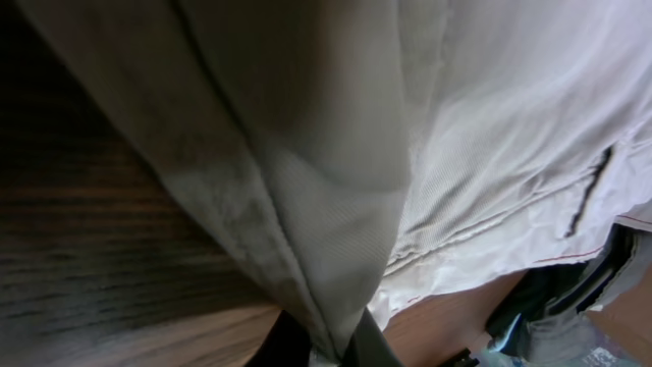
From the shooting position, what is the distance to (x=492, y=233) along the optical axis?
161mm

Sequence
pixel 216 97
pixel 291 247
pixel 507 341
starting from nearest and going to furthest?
pixel 216 97
pixel 291 247
pixel 507 341

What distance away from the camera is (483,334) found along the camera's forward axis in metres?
0.377

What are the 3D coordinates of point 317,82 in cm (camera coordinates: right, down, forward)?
(-0.2, -2.0, 6.6)

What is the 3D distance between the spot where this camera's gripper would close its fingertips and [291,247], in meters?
0.024

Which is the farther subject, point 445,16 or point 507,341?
point 507,341

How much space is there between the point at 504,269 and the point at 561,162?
84 mm

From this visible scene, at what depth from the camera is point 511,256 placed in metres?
0.197

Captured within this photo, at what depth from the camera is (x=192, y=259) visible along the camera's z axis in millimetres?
73

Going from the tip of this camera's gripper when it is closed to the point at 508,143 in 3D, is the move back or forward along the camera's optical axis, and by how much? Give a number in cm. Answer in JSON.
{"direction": "forward", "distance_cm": 2.7}

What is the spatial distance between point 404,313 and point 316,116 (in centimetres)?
14.7

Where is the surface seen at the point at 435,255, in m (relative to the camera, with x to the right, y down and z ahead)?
(0.047, 0.031, 0.144)

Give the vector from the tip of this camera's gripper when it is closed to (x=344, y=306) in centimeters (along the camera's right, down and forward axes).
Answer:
(0.5, -0.5, -1.7)

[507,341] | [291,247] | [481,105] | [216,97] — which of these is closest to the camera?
[216,97]

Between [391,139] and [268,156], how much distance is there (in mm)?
35

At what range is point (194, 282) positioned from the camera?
7.6 cm

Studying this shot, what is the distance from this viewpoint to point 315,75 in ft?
0.215

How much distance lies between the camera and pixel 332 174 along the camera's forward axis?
0.263 feet

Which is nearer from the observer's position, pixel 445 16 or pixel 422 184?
pixel 445 16

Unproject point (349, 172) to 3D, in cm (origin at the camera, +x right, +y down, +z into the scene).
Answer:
(0.6, -0.3, 8.3)

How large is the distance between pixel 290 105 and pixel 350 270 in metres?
0.051

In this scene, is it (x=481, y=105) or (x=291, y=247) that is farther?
(x=481, y=105)

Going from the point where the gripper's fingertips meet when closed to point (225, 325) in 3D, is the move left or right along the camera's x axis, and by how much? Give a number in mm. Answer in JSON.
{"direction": "left", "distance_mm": 27}

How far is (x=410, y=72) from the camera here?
8.1 cm

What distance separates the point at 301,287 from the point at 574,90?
124 mm

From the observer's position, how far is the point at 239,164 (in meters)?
0.070

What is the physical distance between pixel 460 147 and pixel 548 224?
0.123 metres
